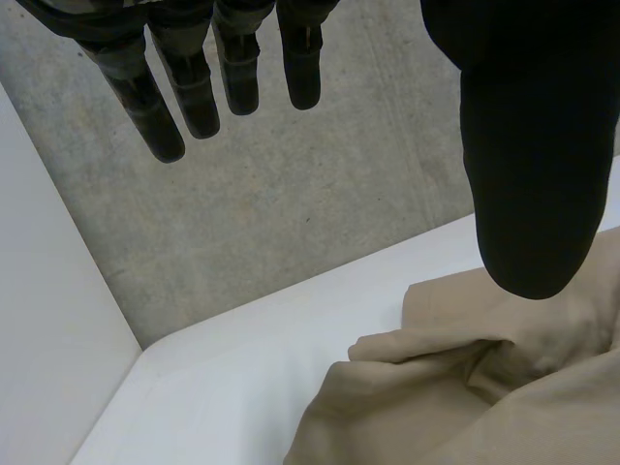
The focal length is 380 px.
**Relative to the camera, is the surface at column 72, row 447 farther off than the surface at column 260, row 161?
(A) No (B) Yes**
A

**Check if the surface at column 418, row 179 is closer to camera than the surface at column 169, row 427.
(A) Yes (B) No**
B

**Give me the difference in range between the surface at column 248, row 223 and the surface at column 352, row 293, the first being farther.
(A) 3.6 cm (B) 9.6 cm (C) 2.2 cm (D) 5.9 cm**
B

